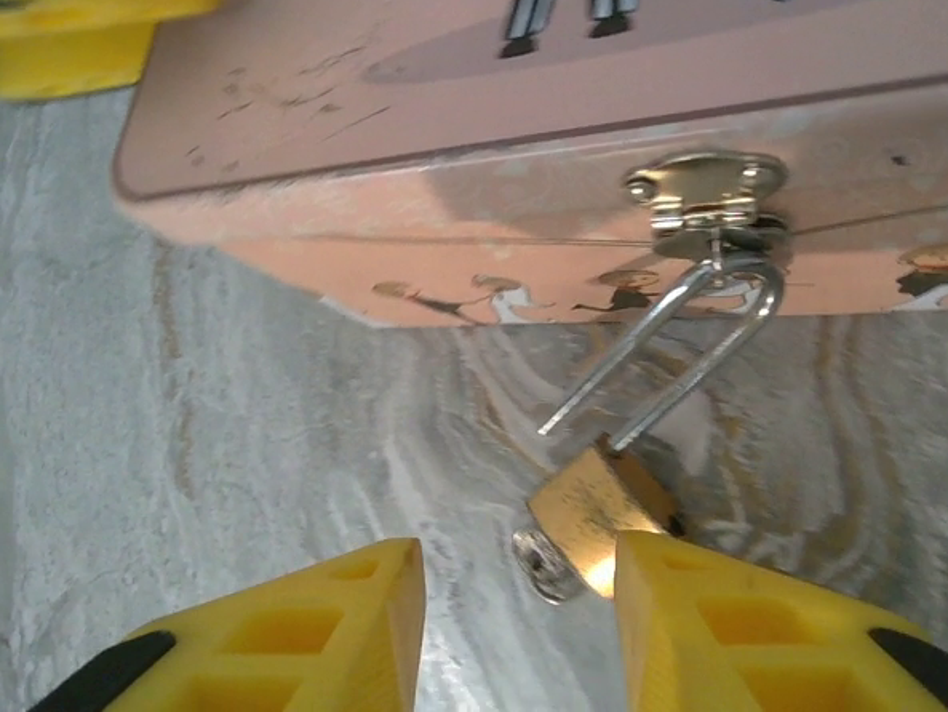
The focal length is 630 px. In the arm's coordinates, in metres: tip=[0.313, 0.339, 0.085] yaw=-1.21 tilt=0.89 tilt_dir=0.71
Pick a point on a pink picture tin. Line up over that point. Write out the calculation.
Pink picture tin: pixel (481, 88)
Where the gripper would land: (610, 567)
Offset right in the image ≈ 0.006 m (measured in the arm's xy plane; from this camera angle, the point appears left of the landing spot)
Offset up in the image ≈ 0.067 m
Image right, in the arm's axes = (cos(yaw), sin(yaw)) = (cos(-1.21), sin(-1.21)) = (0.353, -0.936)
Image up, in the arm's axes = (-sin(yaw), cos(yaw)) = (0.936, 0.353)
Move = offset right × image right + offset up × image up = 0.006 × (0.353, -0.936) + 0.067 × (0.936, 0.353) = (0.065, 0.018) m
Target = tip + move = (0.313, 0.339) + (0.065, 0.018) = (0.378, 0.357) m
Distance to move = √(0.065² + 0.018²) = 0.067 m
Already lined up (within 0.02 m)? 0.067 ≥ 0.02, so no
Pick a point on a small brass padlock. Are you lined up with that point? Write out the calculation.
Small brass padlock: pixel (600, 496)
Where the gripper would land: (610, 567)
Offset right in the image ≈ -0.001 m
Offset up in the image ≈ 0.015 m
Image right, in the arm's axes = (cos(yaw), sin(yaw)) = (cos(-1.21), sin(-1.21)) = (0.353, -0.936)
Image up, in the arm's axes = (-sin(yaw), cos(yaw)) = (0.936, 0.353)
Move = offset right × image right + offset up × image up = -0.001 × (0.353, -0.936) + 0.015 × (0.936, 0.353) = (0.014, 0.006) m
Target = tip + move = (0.313, 0.339) + (0.014, 0.006) = (0.327, 0.345) m
Distance to move = √(0.014² + 0.006²) = 0.015 m
Lined up (within 0.02 m)? 0.015 < 0.02, so yes
